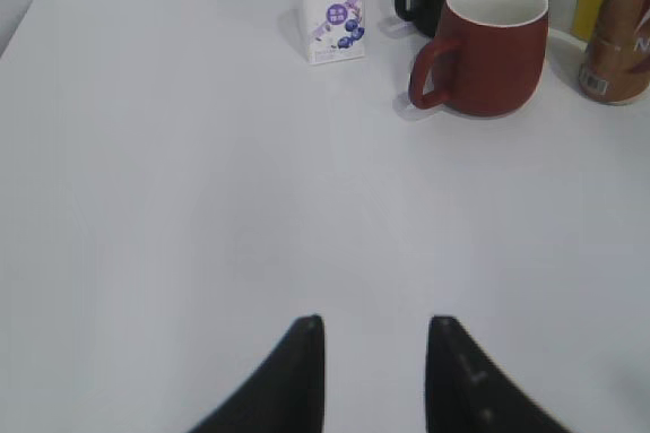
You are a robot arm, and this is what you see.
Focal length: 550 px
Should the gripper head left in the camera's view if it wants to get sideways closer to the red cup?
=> No.
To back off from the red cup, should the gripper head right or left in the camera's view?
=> Left.
